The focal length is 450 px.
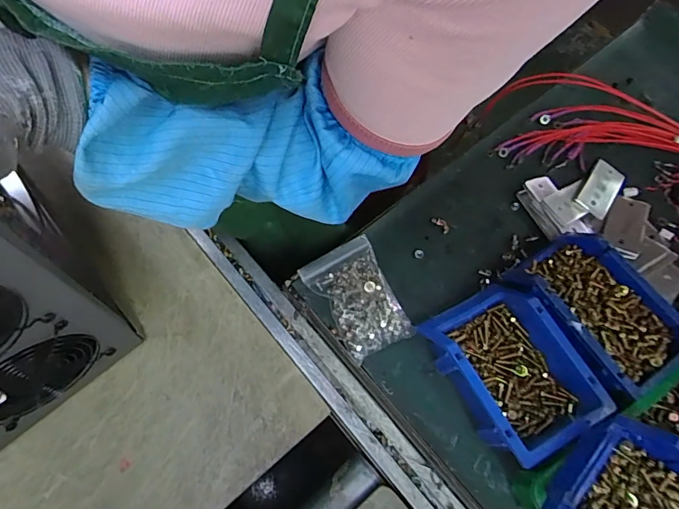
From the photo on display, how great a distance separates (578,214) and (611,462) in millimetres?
290

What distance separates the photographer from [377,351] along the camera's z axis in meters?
0.479

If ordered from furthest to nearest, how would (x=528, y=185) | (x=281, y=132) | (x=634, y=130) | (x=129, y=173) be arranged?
(x=634, y=130), (x=528, y=185), (x=281, y=132), (x=129, y=173)

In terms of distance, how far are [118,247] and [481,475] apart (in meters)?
0.477

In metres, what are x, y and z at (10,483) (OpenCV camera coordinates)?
(-0.324, 0.225, 0.421)

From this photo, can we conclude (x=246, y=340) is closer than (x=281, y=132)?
No

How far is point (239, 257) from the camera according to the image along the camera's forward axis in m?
0.543

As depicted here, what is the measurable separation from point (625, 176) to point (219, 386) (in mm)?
576

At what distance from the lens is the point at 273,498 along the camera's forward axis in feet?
3.256

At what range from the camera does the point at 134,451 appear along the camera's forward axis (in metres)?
0.445

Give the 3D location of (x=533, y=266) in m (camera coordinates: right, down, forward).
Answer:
(0.211, 0.013, 0.501)

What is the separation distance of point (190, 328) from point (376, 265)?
0.224 meters

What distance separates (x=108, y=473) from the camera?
0.435 meters

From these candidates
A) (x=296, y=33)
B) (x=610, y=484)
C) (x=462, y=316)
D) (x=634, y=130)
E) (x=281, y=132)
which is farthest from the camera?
(x=634, y=130)

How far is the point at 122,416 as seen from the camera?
0.456 meters

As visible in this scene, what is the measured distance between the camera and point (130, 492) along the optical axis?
1.410 feet

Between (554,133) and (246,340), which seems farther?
(554,133)

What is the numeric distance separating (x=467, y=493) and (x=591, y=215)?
371 mm

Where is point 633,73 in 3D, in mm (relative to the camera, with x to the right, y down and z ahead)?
(441, -273, 701)

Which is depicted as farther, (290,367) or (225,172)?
(290,367)

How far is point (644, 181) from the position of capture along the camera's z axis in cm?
60.4

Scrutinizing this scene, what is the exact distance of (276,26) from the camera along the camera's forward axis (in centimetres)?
17.3

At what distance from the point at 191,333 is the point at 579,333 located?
0.401 meters
